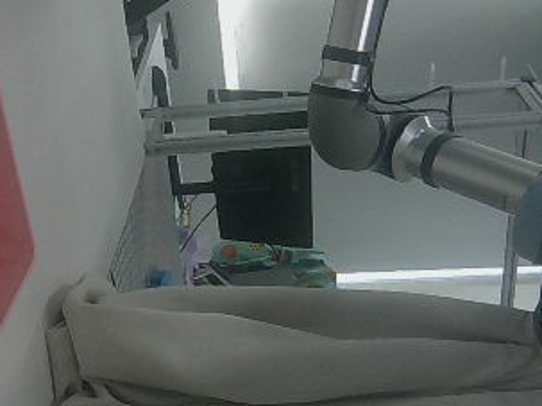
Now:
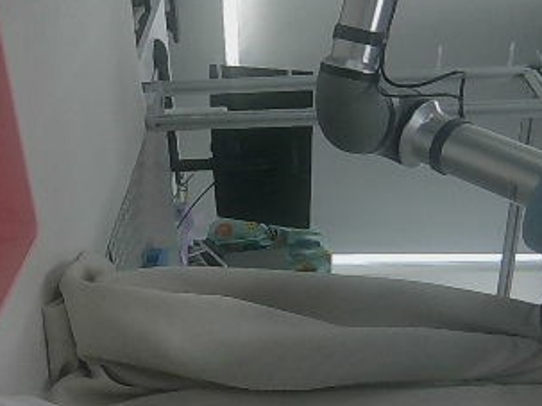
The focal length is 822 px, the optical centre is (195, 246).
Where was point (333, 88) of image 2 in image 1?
[324, 108]
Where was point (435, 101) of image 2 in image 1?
[425, 116]
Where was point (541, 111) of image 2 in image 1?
[533, 123]
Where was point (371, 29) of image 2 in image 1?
[358, 49]
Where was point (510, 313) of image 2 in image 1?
[506, 321]
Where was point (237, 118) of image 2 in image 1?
[236, 141]
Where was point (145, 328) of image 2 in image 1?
[146, 346]
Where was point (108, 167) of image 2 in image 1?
[108, 192]
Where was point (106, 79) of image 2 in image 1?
[103, 107]
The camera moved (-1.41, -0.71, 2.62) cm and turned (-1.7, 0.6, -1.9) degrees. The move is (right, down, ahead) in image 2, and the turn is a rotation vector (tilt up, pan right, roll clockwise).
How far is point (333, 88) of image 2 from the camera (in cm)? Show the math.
Match in image 1: (324, 108)
Lens distortion: small
Corrected for the turn = (324, 108) rotated by (1.7, -0.6, 1.9) degrees = (321, 87)
Parallax in x = 321 - 333 = -12 px
Pixels from centre = 321 - 195 = 126 px
Depth = (focal length · move right - pixels from centre · move ahead) / parallax = (822 · (-1.41) - 126 · 2.62) / (-12) = (-1159.02 - 330.12) / (-12) = -1489.14 / (-12) = 124.1 cm
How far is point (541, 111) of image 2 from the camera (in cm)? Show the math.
Match in image 1: (533, 123)
Lens distortion: small
Corrected for the turn = (533, 123) rotated by (1.7, -0.6, 1.9) degrees = (529, 110)
Parallax in x = 529 - 541 = -12 px
Pixels from centre = 529 - 195 = 334 px
Depth = (focal length · move right - pixels from centre · move ahead) / parallax = (822 · (-1.41) - 334 · 2.62) / (-12) = (-1159.02 - 875.08) / (-12) = -2034.1 / (-12) = 169.5 cm
